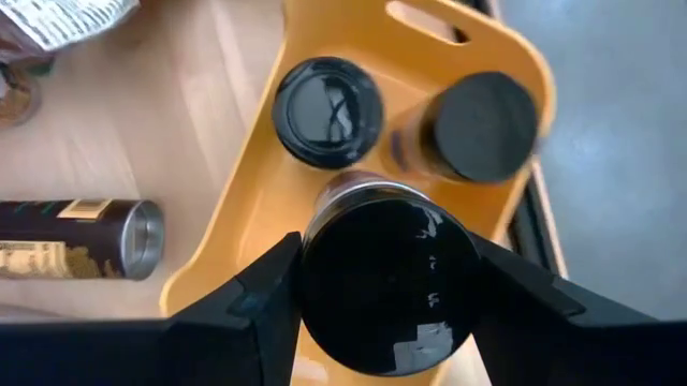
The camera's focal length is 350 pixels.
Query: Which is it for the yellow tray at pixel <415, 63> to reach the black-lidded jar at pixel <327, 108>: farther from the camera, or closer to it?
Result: Closer.
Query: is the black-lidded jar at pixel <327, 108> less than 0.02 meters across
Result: No.
